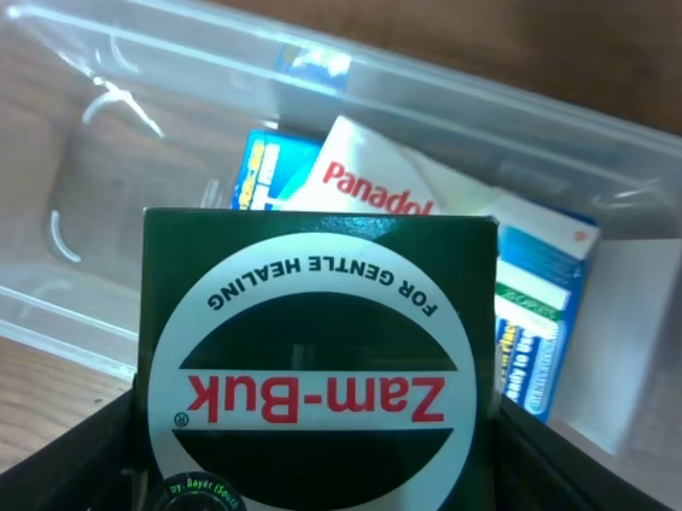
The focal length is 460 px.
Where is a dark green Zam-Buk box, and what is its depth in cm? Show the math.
Position in the image: (314, 405)
Opposite edges: (139, 358), (493, 367)
Size in the image = sqrt((493 - 139)^2 + (367 - 358)^2) = 354 px
Real size ≈ 6.2 cm
Distance = focal length * real size / size in the image = 460 * 6.2 / 354 = 8.1 cm
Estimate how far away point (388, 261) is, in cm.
8.2
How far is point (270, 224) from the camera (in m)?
0.081
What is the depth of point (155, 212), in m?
0.082
